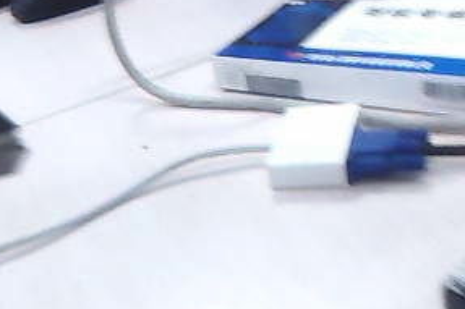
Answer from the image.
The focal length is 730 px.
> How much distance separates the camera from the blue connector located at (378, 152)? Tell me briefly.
35.5 cm, roughly.
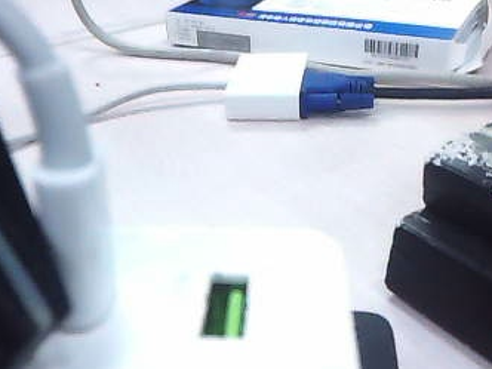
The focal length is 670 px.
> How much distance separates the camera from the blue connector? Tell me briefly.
34.5 cm, roughly.
